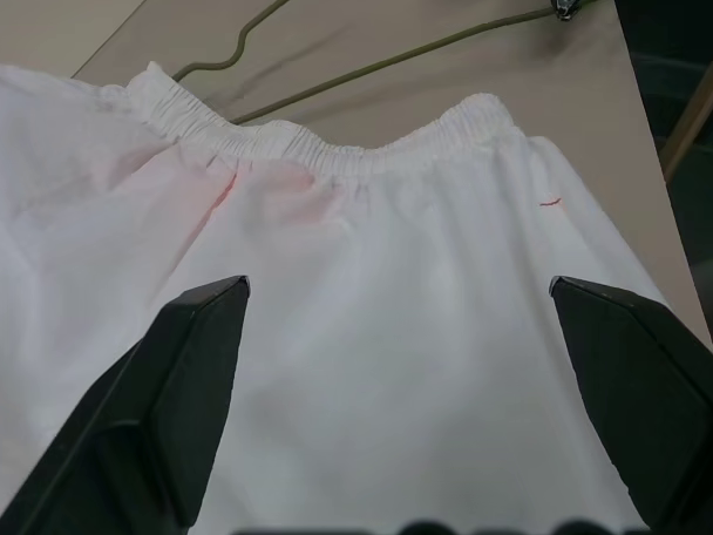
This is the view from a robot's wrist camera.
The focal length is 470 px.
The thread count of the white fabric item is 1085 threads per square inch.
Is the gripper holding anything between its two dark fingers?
No, its fingers are open and nothing is gripped between them.
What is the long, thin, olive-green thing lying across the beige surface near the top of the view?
It looks like a thin cord or cable.
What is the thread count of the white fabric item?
1085 threads per square inch
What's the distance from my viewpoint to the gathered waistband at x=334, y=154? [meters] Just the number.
0.248
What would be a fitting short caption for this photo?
White garment laid on a table
